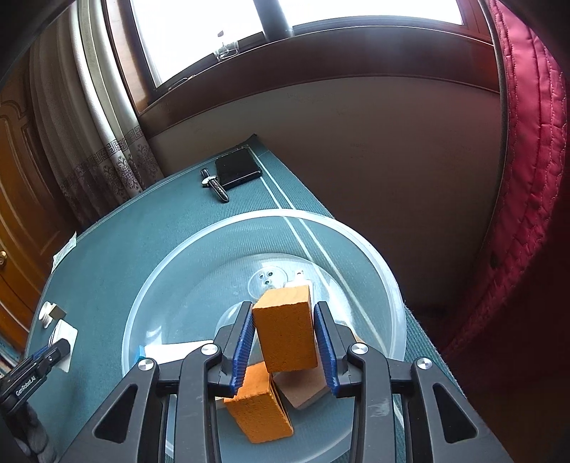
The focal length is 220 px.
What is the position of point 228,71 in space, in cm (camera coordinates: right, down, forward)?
(-13.9, -42.5, 37.7)

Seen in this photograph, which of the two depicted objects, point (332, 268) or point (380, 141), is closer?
point (332, 268)

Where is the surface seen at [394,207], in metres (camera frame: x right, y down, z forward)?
(0.269, -0.108, 0.496)

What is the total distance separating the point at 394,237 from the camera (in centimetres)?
55.9

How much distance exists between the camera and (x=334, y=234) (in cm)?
18.1

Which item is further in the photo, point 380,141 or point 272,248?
point 380,141

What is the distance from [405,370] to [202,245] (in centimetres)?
20.6

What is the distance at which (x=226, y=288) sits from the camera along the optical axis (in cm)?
20.2

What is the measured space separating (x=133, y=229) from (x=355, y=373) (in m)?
0.443

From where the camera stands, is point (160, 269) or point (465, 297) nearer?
point (160, 269)

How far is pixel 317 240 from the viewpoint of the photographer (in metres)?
0.213

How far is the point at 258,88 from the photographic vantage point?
15.71 inches

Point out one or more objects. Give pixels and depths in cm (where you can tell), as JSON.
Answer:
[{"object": "orange block", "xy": [285, 331], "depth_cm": 10.6}, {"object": "clear bowl", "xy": [385, 281]}]

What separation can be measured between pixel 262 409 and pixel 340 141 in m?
0.490

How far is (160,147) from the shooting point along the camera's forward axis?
0.630 meters

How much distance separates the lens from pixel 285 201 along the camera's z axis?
278mm

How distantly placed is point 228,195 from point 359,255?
0.241 metres

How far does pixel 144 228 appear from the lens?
0.341m
